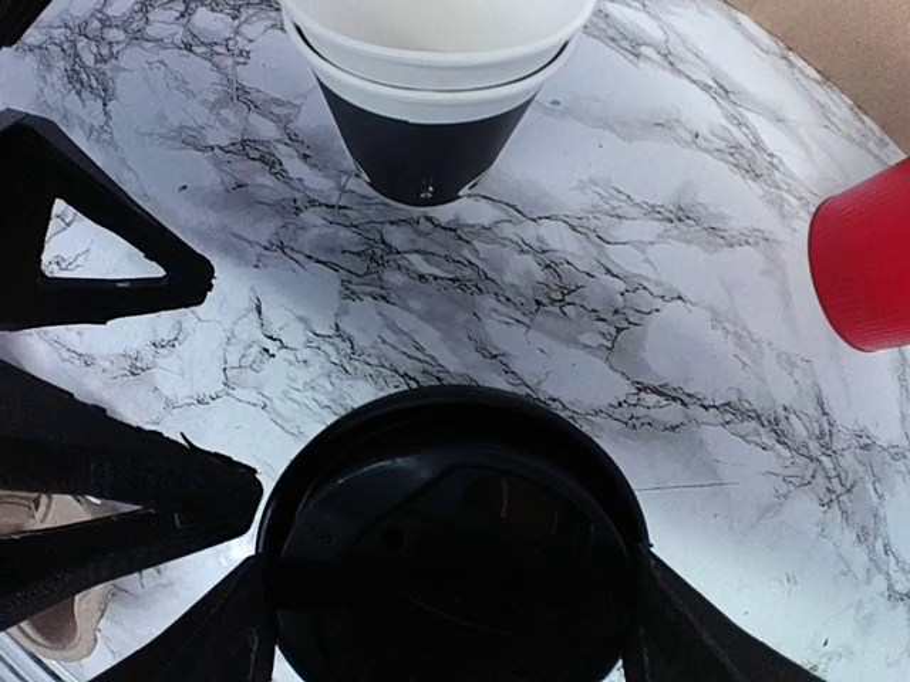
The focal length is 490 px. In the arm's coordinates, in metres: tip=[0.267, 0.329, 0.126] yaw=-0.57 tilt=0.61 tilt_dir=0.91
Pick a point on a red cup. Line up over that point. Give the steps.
Red cup: at (860, 228)
Going straight down, the gripper lands at: (448, 584)
Offset right in the image ≈ 0.234 m
Offset up in the image ≈ 0.122 m
Image right, in the arm's axes = (cos(yaw), sin(yaw)) = (cos(-0.57), sin(-0.57)) = (0.842, -0.540)
Image up, in the arm's axes = (-sin(yaw), cos(yaw)) = (0.540, 0.842)
Move = offset right · image right + offset up · image up = 0.234 · (0.842, -0.540) + 0.122 · (0.540, 0.842) = (0.263, -0.024) m
New position = tip + move = (0.267, 0.329) + (0.263, -0.024) = (0.530, 0.305) m
Length of the move = √(0.263² + (-0.024)²) = 0.264 m
Lined up already (within 0.02 m)? 0.264 ≥ 0.02, so no
